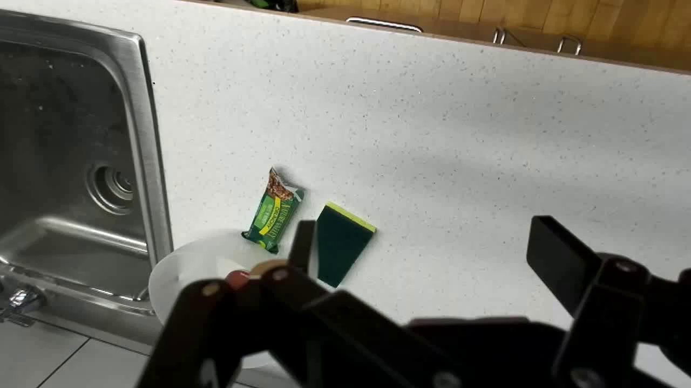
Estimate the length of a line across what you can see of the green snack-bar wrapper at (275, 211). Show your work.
True size ~ 4.3 cm
Endpoints: (259, 204), (289, 218)
Size in the image = sqrt((289 - 259)**2 + (218 - 204)**2) = 33 px
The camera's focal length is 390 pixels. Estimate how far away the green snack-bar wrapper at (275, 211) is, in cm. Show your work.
Distance from the camera = focal length * true size / size in the image = 390 * 4.3 / 33 = 50.8 cm
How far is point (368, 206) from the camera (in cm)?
48.9
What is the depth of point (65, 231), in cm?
80.5
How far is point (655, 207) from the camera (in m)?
0.41
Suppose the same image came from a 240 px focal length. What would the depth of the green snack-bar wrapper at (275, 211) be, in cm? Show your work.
Distance from the camera = focal length * true size / size in the image = 240 * 4.3 / 33 = 31.3 cm
